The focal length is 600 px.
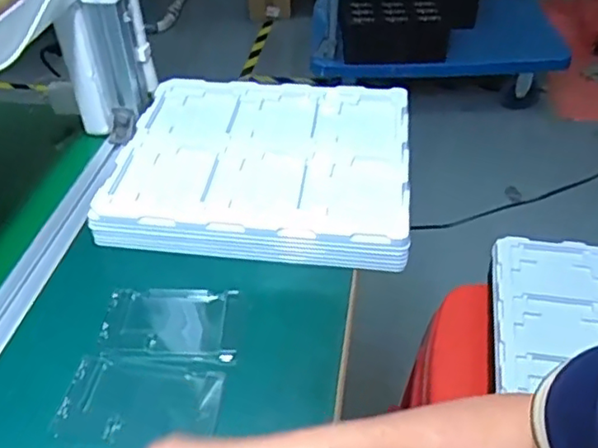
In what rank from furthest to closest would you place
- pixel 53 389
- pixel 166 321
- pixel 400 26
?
pixel 400 26 → pixel 166 321 → pixel 53 389

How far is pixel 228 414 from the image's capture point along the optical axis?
48.0 centimetres

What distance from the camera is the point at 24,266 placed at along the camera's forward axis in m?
0.58

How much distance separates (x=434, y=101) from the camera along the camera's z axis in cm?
203.5

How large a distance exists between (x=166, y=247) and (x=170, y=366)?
142 millimetres

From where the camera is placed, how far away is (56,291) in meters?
0.58

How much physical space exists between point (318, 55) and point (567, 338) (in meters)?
1.54

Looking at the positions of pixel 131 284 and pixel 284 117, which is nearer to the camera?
pixel 131 284

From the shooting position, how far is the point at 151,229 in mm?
597

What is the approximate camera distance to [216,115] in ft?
2.44

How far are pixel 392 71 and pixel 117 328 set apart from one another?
1.74 meters

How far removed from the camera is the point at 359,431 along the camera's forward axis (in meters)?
0.38

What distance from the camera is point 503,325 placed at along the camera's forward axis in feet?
2.54

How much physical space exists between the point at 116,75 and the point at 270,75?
6.301 ft

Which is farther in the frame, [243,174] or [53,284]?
[243,174]

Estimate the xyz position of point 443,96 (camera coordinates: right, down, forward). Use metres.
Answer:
(0.473, -0.421, 2.042)

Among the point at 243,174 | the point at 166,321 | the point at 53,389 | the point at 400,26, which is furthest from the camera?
the point at 400,26

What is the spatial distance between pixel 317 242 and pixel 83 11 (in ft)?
1.25

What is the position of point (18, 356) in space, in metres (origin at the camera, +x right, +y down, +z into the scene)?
(-0.252, 0.118, 0.523)

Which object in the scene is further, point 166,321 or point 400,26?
point 400,26

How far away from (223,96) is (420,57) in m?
1.43

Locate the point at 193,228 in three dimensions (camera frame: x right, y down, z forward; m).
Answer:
(-0.105, 0.005, 0.592)

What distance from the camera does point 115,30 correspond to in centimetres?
70.1
